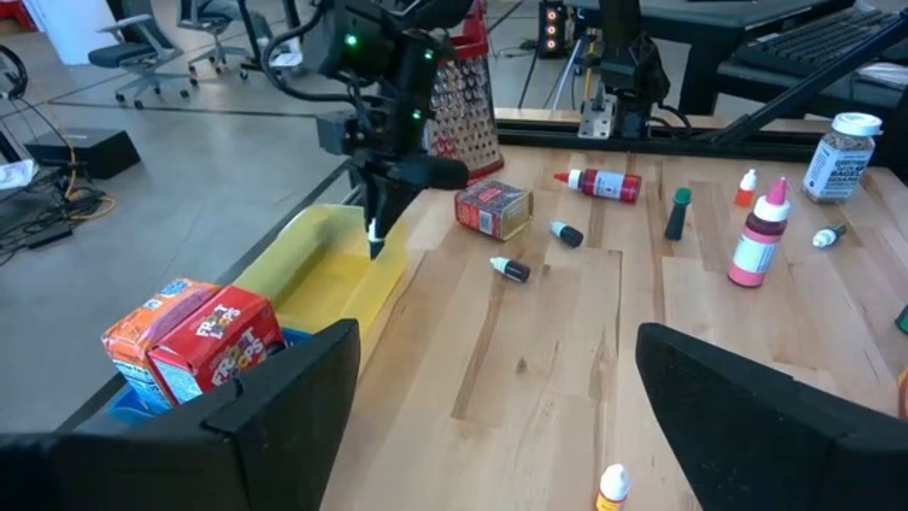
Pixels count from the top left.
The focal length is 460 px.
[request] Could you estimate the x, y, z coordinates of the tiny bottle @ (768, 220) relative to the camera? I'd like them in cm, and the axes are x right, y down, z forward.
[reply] (26.5, -3.5, 38.8)
